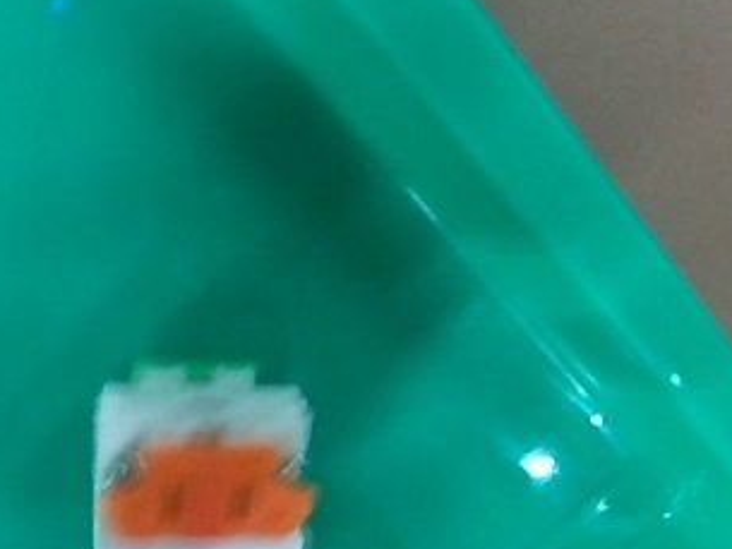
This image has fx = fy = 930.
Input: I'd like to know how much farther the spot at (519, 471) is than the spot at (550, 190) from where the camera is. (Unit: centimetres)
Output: 5.7 cm behind.
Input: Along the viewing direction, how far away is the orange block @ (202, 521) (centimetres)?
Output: About 15.8 cm.
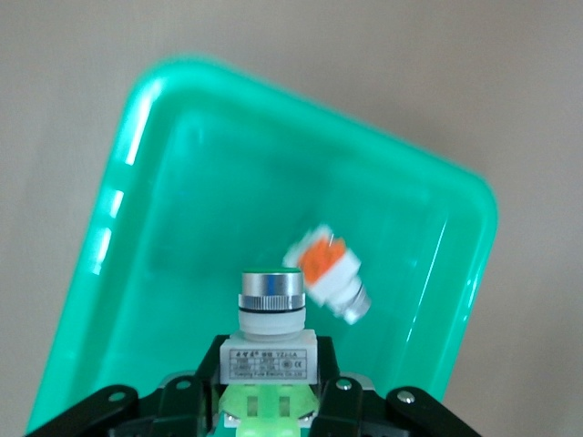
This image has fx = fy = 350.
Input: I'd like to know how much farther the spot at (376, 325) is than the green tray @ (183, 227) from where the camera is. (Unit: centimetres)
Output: 5.0 cm behind.
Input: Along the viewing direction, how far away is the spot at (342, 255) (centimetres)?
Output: About 22.9 cm.
